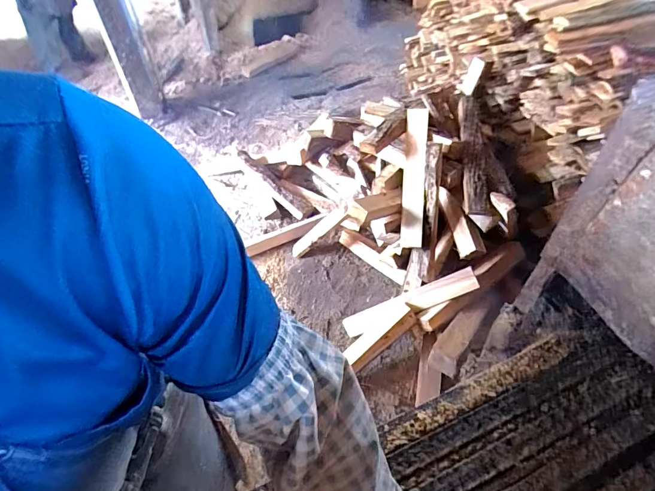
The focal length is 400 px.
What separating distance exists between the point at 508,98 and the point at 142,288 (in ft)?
5.41

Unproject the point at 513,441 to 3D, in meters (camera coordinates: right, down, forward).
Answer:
(0.253, 0.267, 0.549)

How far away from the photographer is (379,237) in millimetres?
1576

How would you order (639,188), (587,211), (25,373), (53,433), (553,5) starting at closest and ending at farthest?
(25,373), (53,433), (639,188), (587,211), (553,5)

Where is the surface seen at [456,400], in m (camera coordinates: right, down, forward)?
(0.188, 0.226, 0.587)

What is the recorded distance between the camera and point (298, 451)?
0.30 m

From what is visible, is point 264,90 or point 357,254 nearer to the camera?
point 357,254

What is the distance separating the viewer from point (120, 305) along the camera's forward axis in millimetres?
188

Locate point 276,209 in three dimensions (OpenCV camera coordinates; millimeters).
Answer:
(-249, -179, 1986)

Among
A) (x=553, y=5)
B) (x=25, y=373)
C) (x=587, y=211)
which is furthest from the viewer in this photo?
(x=553, y=5)

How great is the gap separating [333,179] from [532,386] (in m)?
1.52

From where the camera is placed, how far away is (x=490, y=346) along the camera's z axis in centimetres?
87.6

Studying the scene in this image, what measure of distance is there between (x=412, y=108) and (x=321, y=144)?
62.2 cm

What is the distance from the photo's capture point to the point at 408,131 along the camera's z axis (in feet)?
4.66

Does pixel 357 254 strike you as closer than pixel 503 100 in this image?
No

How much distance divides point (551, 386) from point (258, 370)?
1.680 feet

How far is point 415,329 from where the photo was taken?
147.4cm

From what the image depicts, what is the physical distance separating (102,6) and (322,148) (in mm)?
1154

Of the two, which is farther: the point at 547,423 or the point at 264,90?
the point at 264,90

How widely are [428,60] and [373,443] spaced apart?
1.88 meters

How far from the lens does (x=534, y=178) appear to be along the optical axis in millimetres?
1509

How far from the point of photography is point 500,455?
53.8 centimetres

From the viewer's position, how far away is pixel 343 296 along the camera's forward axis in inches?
68.98
